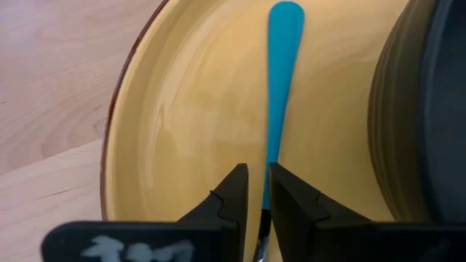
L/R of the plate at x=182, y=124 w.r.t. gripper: left
